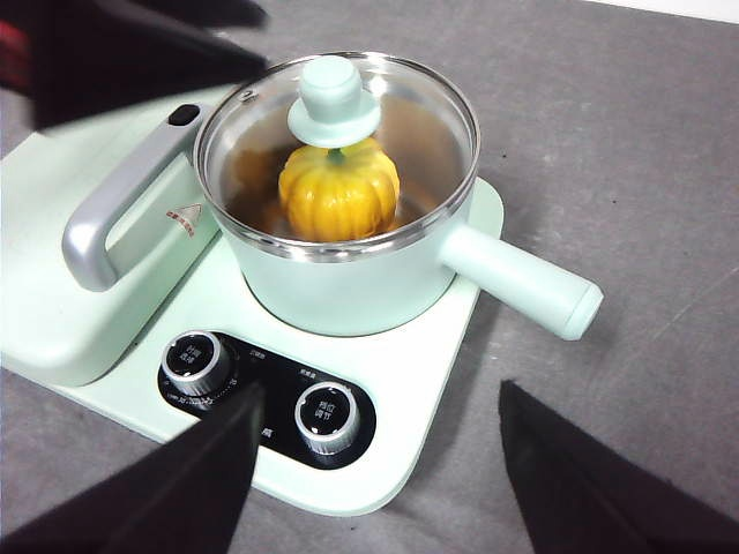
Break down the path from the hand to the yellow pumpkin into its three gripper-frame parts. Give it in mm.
25 mm to the left, then 3 mm up, then 217 mm forward

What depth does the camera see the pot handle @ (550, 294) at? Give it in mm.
257 mm

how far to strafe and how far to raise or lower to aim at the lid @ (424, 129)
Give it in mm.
28 mm to the right, then 39 mm up

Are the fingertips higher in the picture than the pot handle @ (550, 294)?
no

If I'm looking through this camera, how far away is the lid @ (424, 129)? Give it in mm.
327 mm

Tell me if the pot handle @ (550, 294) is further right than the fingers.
yes

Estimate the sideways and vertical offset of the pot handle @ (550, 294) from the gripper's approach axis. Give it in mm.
84 mm to the right, then 30 mm down

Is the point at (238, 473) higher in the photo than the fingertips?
no

